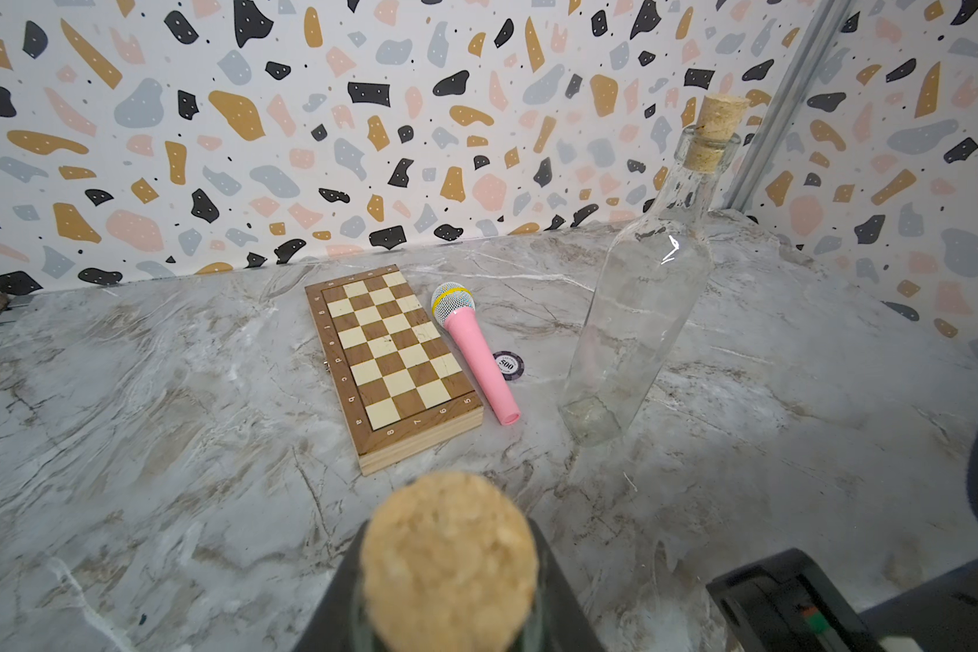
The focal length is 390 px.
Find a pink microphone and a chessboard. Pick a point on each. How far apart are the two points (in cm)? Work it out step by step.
Pink microphone: pixel (451, 303), depth ≈ 44.3 cm
Chessboard: pixel (409, 399), depth ≈ 36.5 cm
Difference in the image plane ≈ 9.7 cm
Depth difference = 44.3 - 36.5 = 7.8 cm
Total distance = sqrt(difference in the image plane^2 + depth difference^2) = sqrt(9.7^2 + 7.8^2) = 12.4 cm
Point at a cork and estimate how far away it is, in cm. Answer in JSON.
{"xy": [721, 110], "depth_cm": 20.3}
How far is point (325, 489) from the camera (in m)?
0.335
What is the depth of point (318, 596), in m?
0.281
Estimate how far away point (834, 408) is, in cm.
41.1
